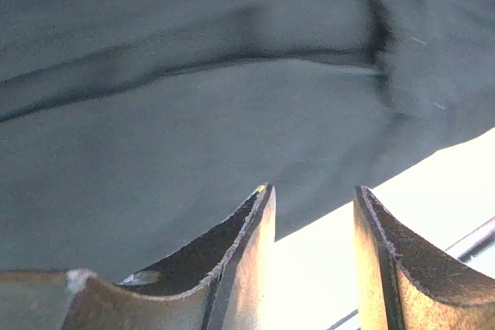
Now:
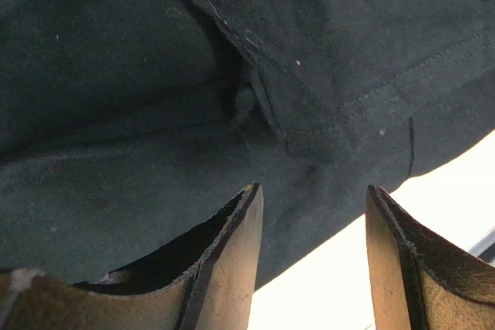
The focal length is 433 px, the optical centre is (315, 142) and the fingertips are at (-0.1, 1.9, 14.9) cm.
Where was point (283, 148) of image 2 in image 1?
[387, 98]
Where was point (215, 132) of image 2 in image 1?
[357, 70]
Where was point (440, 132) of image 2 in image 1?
[466, 120]
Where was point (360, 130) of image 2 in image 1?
[432, 99]
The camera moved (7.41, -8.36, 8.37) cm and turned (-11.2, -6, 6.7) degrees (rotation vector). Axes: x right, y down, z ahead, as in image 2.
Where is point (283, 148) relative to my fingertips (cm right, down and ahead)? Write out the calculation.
Same point in image 1: (387, 98)
Lens distortion: small
Without the rotation = (387, 98) rotated by (11.2, 6, -6.7) degrees = (428, -4)
Parallax in y = -4 - 148 = -152 px
Pixels from centre = -4 - 142 = -146 px
Depth = (focal length · move down - pixels from centre · move ahead) / parallax = (433 · (-8.36) - (-146) · 8.37) / (-152) = (-3619.88 - (-1222.02)) / (-152) = -2397.86 / (-152) = 15.8 cm
Right of the camera = (x - centre x) · depth / focal length = (283 - 315) · 15.8 / 433 = -1.2 cm
Down from the camera = (y - centre y) · depth / focal length = (148 - 142) · 15.8 / 433 = 0.2 cm
Offset = (right, down, depth) - fingertips = (-1.2, 0.2, 15.8) - (-0.1, 1.9, 14.9) = (-1.1, -1.7, 0.9) cm
If I closed now, would that point be between the fingertips? no
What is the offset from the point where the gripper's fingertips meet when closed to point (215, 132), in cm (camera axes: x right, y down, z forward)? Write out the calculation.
Same point in image 1: (357, 70)
Lens distortion: small
Without the rotation = (357, 70) rotated by (11.2, 6, -6.7) degrees = (393, -30)
Parallax in x = 393 - 215 = 178 px
Pixels from centre = 393 - 315 = 78 px
Depth = (focal length · move right - pixels from centre · move ahead) / parallax = (433 · 7.41 - 78 · 8.37) / 178 = (3208.53 - 652.86) / 178 = 2555.67 / 178 = 14.4 cm
Right of the camera = (x - centre x) · depth / focal length = (215 - 315) · 14.4 / 433 = -3.3 cm
Down from the camera = (y - centre y) · depth / focal length = (132 - 142) · 14.4 / 433 = -0.3 cm
Offset = (right, down, depth) - fingertips = (-3.3, -0.3, 14.4) - (-0.1, 1.9, 14.9) = (-3.2, -2.2, -0.5) cm
If I closed now, would that point be between the fingertips? no
